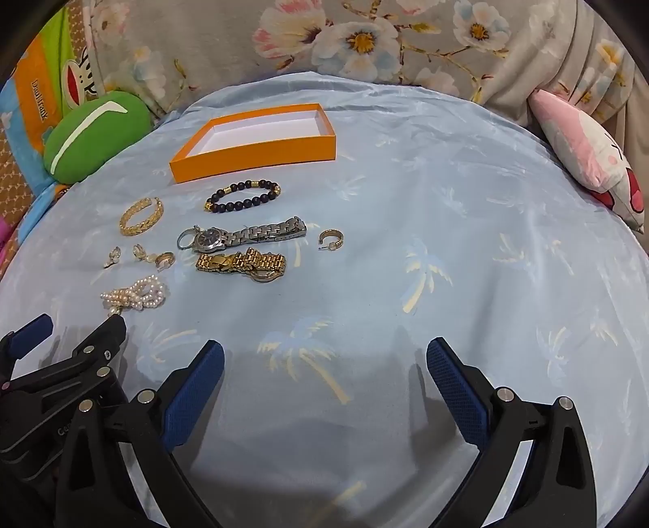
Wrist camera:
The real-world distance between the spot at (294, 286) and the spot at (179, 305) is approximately 8 centimeters.
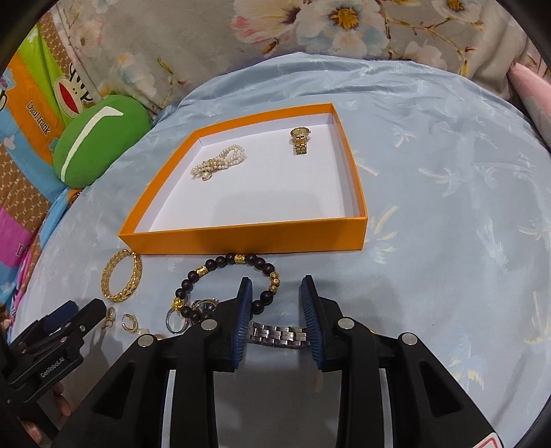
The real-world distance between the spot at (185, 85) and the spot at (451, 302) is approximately 69 centimeters.
